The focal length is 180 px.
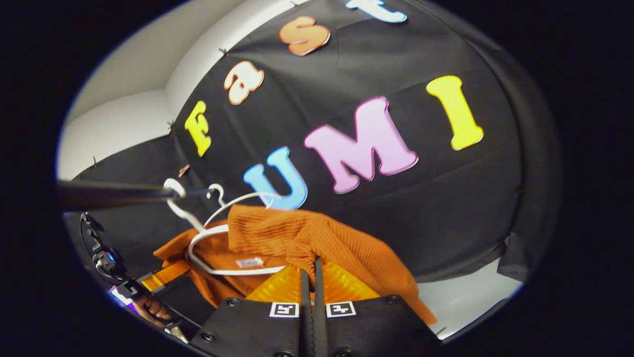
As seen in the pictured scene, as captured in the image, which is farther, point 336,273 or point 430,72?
point 430,72

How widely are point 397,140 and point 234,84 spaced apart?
0.780m

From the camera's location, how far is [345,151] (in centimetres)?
61.4

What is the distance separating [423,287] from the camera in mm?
824

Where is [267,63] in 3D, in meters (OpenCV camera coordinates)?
(-0.208, -0.566, 0.559)

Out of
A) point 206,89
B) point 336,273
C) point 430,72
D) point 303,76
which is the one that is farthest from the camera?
point 206,89

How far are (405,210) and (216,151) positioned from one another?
1.005m

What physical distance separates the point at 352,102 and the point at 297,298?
614 millimetres

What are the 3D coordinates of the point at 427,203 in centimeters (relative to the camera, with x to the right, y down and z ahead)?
(45.0, 11.6, 58.6)

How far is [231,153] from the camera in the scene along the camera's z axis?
797 mm

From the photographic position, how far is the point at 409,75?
42.1 centimetres

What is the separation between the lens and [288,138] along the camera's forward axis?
0.670 metres

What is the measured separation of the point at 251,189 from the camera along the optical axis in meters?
0.844

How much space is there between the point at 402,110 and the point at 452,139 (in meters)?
0.223

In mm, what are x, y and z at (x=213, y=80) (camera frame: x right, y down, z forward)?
(-568, -618, 666)

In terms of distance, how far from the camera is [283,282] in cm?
9.5

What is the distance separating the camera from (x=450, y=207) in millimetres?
555

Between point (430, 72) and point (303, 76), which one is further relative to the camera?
point (303, 76)

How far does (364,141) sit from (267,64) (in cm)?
55.8

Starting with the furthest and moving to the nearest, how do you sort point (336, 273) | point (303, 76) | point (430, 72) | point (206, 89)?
point (206, 89)
point (303, 76)
point (430, 72)
point (336, 273)

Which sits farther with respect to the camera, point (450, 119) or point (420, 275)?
point (420, 275)

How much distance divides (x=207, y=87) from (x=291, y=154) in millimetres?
699

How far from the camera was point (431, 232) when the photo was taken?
2.064 ft
